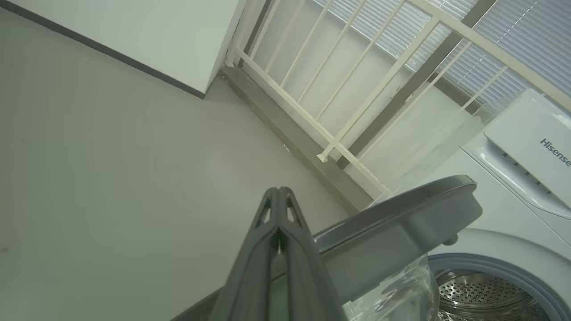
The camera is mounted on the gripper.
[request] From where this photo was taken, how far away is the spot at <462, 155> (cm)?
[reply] 44.2 centimeters.
